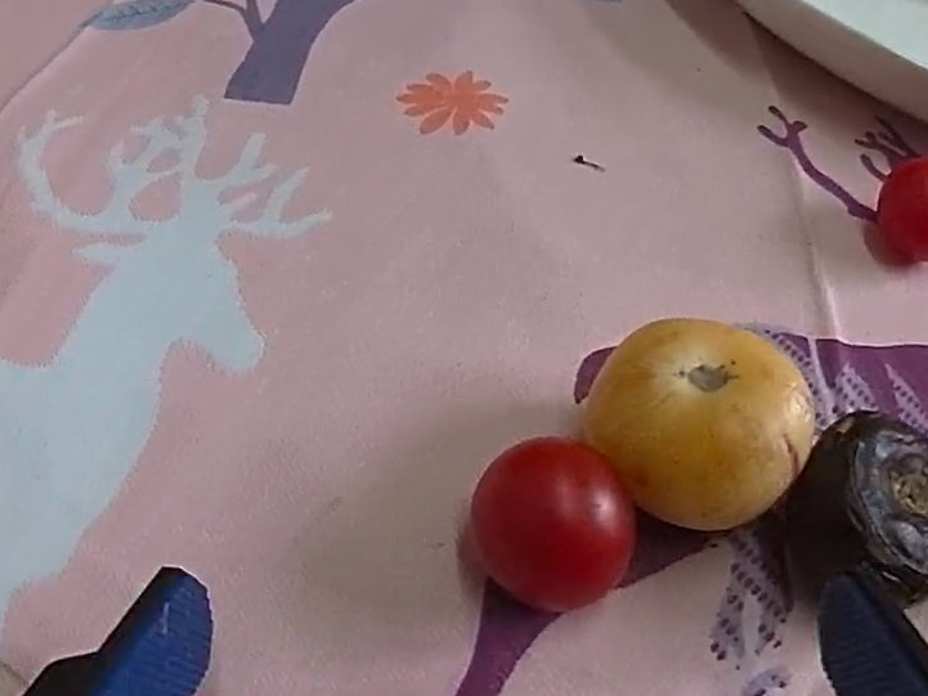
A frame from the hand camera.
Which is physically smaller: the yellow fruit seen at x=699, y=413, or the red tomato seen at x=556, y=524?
the red tomato

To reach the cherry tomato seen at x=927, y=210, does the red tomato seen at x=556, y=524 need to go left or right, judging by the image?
right

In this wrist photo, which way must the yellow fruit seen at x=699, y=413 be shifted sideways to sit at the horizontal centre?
left

